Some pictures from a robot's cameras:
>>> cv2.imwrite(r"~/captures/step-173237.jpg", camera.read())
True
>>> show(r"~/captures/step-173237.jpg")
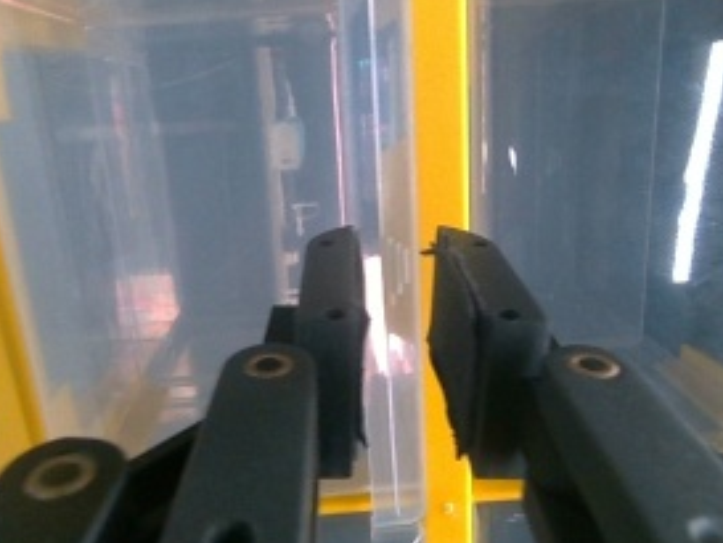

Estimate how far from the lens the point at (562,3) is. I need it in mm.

about 182 mm

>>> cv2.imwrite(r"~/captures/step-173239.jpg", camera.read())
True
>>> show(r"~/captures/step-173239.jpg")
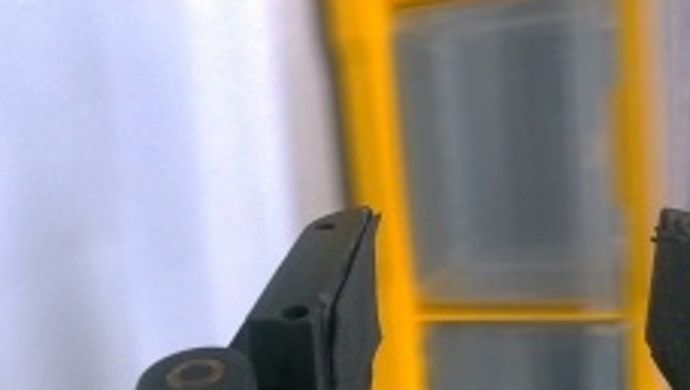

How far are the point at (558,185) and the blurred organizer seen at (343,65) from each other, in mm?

about 98 mm

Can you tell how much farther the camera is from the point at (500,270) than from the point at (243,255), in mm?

about 37 mm

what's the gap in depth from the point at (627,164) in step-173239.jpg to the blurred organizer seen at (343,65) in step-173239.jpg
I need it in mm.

about 52 mm

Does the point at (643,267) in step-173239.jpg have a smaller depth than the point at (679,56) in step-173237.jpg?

nope

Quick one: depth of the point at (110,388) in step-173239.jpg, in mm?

about 157 mm

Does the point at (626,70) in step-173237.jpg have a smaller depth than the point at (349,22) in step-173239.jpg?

yep

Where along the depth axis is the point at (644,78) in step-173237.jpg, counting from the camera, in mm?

about 184 mm

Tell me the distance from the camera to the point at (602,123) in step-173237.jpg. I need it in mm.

about 190 mm

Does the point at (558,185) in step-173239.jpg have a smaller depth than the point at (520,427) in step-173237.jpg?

nope

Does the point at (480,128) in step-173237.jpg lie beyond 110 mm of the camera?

yep

